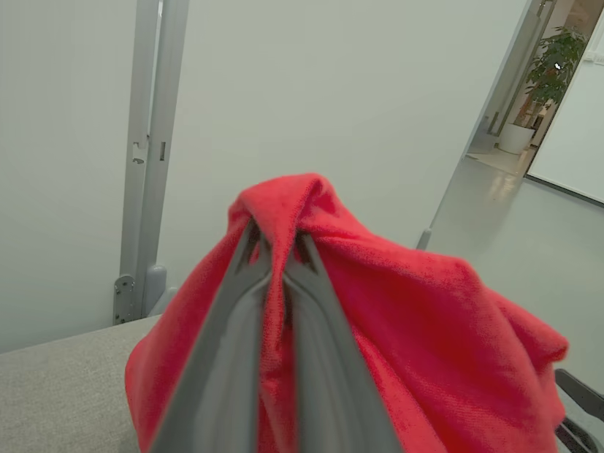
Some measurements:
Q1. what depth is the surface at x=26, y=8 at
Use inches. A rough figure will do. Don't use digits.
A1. Fifteen inches.

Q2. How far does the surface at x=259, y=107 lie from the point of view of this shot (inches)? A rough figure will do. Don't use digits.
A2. Twenty-seven inches.

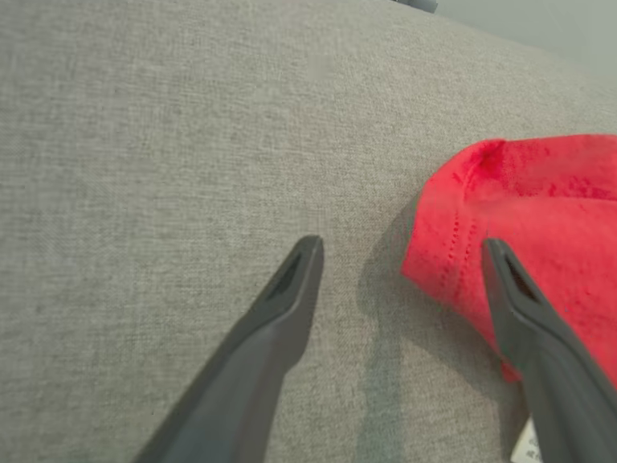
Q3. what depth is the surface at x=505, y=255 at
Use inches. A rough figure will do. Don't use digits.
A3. Three inches.

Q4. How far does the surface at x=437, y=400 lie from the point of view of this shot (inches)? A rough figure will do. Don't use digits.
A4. Five inches.

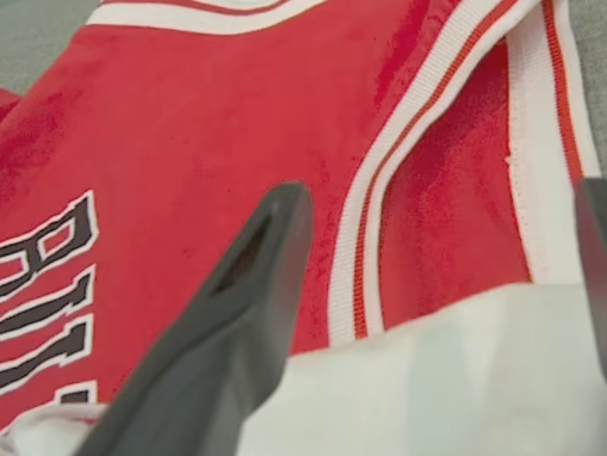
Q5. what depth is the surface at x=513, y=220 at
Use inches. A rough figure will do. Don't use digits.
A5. Seven inches.

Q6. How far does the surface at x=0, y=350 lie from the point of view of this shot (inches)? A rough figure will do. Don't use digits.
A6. Nine inches.

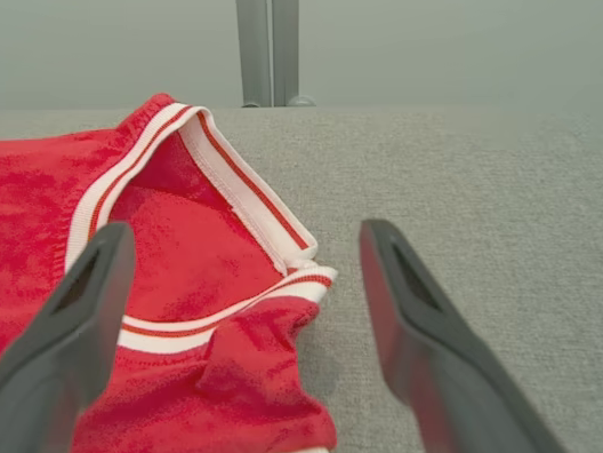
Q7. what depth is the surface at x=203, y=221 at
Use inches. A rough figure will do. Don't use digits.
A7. Ten inches.

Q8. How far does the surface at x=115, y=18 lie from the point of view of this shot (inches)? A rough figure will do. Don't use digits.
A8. Twenty-six inches.

